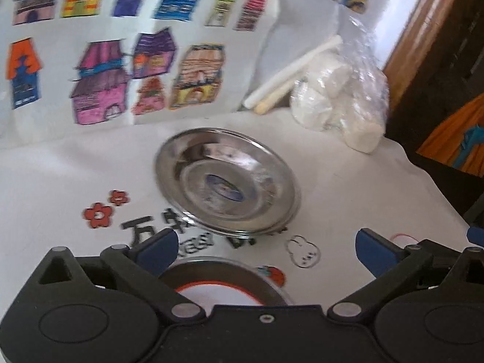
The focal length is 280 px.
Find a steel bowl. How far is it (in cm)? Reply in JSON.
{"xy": [223, 181], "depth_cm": 32.6}
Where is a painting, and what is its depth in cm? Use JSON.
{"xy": [197, 85], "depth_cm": 38.6}
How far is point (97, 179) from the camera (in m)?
0.263
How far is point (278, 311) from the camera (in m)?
0.059
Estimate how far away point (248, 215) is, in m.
0.293
